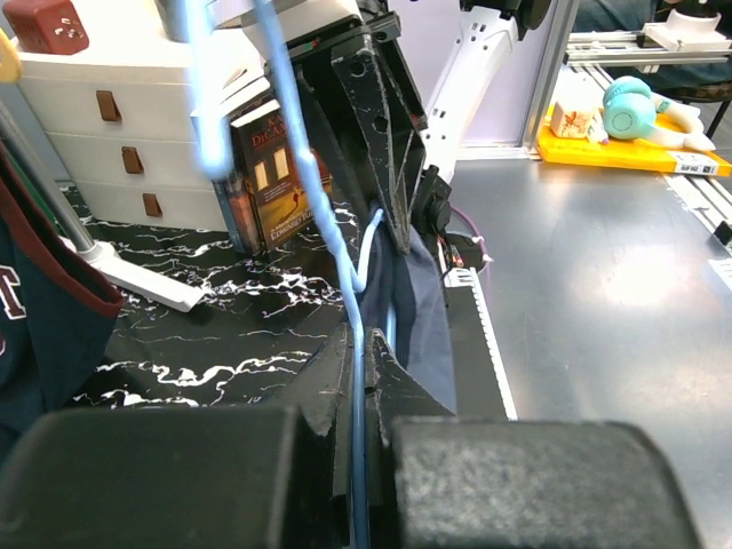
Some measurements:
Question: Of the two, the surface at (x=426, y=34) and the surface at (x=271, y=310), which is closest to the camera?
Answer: The surface at (x=271, y=310)

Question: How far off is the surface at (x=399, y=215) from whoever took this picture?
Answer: 27.7cm

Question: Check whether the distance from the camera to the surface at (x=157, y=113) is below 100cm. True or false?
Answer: True

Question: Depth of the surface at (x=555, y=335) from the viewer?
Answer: 54.1cm

